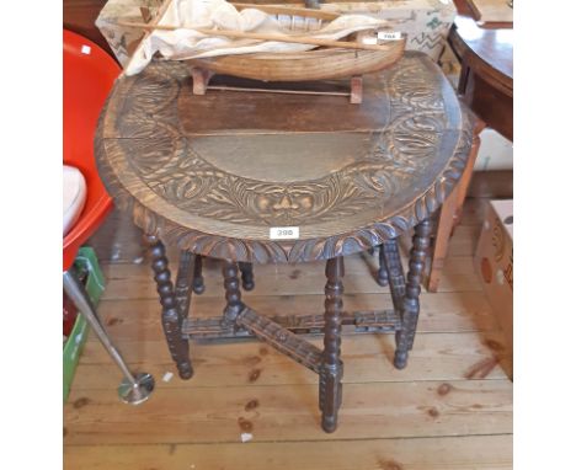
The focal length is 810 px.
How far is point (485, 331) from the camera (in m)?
1.93
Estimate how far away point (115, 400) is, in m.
1.81
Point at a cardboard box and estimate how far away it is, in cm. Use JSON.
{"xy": [497, 265], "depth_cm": 192.5}
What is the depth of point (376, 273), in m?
2.07
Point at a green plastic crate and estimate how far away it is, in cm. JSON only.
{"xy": [81, 324], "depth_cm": 190.2}
